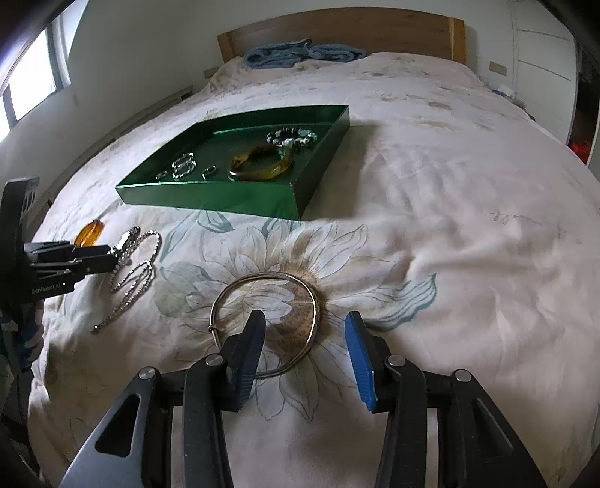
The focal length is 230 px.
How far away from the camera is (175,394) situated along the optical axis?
2.44 inches

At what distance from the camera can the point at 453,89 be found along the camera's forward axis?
52.1cm

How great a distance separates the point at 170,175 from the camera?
28.9cm

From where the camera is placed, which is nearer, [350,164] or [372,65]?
[350,164]

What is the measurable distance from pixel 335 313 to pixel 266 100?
60.0 cm

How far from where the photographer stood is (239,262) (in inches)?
6.31

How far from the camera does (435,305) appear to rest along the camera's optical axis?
0.12 metres

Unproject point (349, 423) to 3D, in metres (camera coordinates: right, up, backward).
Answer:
(0.020, -0.078, -0.086)

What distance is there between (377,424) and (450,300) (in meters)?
0.08

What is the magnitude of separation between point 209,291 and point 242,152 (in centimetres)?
21.6

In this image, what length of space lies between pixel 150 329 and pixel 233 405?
0.365ft

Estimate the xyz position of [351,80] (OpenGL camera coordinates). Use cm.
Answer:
(15.8, 59.3, -60.8)

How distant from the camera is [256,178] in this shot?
22.2 cm

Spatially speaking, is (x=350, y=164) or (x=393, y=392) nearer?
(x=393, y=392)

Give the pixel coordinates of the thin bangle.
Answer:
(316, 314)

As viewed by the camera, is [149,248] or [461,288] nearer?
[461,288]

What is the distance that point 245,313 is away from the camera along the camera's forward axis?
13.5 centimetres

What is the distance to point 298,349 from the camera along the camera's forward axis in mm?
117
